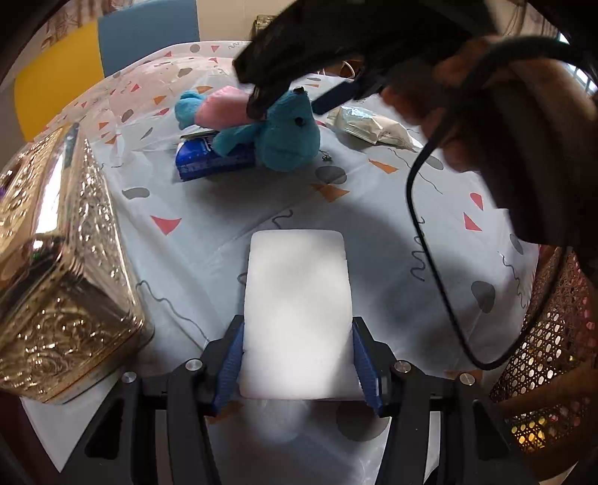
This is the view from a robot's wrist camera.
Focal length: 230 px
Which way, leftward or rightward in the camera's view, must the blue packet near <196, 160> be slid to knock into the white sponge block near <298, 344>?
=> rightward
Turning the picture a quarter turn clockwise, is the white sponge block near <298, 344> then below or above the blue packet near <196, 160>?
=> below
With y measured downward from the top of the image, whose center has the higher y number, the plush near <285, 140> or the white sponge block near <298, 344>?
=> the white sponge block
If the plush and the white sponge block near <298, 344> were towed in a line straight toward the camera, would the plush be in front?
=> no
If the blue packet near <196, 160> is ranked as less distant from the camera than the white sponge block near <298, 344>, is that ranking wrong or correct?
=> wrong
